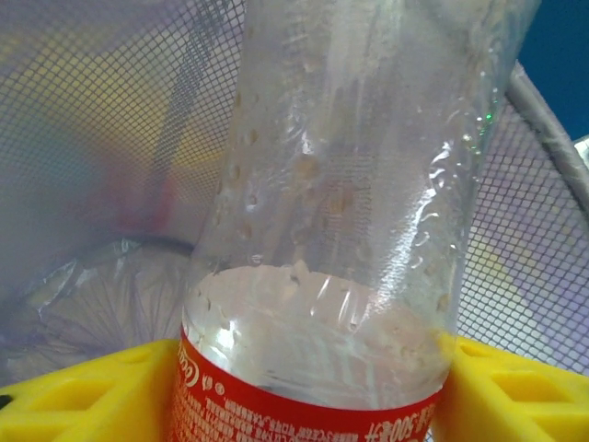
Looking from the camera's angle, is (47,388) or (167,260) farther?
(167,260)

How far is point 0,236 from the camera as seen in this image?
0.25m

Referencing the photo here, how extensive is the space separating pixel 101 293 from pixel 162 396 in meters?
0.24

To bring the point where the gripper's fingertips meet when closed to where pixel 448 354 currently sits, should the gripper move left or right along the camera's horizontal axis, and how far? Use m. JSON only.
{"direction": "right", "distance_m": 0.031}

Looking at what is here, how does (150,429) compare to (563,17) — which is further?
(563,17)

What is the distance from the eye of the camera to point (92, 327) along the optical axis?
0.28 metres

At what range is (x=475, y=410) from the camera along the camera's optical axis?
69 millimetres

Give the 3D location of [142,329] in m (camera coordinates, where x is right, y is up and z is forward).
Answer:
(-0.125, -0.089, 0.294)

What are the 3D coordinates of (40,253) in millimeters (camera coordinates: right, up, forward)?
(-195, -25, 275)

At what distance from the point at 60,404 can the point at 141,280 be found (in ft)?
0.83

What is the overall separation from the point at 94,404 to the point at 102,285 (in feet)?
0.85

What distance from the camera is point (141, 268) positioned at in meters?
0.31

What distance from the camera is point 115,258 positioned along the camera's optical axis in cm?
30.3

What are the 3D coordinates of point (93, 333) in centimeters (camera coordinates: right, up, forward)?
(-15.5, -8.7, 27.6)

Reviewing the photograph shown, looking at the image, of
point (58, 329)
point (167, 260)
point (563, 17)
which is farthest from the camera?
point (563, 17)

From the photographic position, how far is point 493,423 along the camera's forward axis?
6.3 cm

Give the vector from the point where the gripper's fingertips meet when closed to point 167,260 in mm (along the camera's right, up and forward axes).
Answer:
(-115, -1, 230)

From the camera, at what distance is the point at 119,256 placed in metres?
0.30

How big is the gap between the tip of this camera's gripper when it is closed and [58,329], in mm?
252

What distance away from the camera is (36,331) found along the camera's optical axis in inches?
10.23

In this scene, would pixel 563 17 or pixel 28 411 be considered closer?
pixel 28 411

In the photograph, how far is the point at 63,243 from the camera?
279mm

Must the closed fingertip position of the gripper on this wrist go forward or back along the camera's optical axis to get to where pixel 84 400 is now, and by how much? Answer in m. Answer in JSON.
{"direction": "back", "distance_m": 0.021}

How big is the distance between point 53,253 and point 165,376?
253mm

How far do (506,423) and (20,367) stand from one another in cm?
30.1

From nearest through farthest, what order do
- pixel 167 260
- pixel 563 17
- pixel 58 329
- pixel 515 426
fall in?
pixel 515 426 → pixel 58 329 → pixel 167 260 → pixel 563 17

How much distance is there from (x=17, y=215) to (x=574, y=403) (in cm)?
29.7
